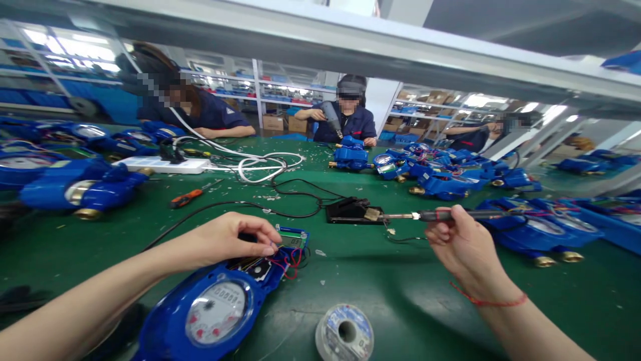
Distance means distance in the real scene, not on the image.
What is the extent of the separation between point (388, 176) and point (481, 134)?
4.995 ft

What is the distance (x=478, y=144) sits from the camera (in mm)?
1399

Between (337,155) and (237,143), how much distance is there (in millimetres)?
594

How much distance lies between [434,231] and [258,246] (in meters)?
0.248

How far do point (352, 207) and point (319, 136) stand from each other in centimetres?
114.8

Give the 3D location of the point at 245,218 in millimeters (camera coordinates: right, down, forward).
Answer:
(-97, 60, 197)

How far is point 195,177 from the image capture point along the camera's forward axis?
51.0cm

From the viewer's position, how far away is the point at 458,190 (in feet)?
1.712

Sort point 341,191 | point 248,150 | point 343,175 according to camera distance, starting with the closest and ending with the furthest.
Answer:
1. point 341,191
2. point 343,175
3. point 248,150

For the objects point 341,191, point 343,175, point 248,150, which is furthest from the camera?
point 248,150

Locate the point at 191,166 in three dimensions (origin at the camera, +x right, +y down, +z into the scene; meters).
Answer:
(-0.434, -0.070, 0.525)

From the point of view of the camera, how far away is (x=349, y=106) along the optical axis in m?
1.072

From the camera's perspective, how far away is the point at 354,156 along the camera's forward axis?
67.5cm

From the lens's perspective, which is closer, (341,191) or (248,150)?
(341,191)

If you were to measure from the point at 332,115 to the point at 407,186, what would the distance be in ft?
2.264

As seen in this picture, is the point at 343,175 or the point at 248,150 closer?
the point at 343,175

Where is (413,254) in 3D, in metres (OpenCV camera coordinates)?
(0.187, 0.200, 0.334)

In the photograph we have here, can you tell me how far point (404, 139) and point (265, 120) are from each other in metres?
3.935

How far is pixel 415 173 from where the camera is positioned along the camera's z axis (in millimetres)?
631

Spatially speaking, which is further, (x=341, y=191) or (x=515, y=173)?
(x=515, y=173)

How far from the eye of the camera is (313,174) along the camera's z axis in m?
0.623

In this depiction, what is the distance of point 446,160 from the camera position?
0.737 m

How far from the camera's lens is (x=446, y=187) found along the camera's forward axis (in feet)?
1.659
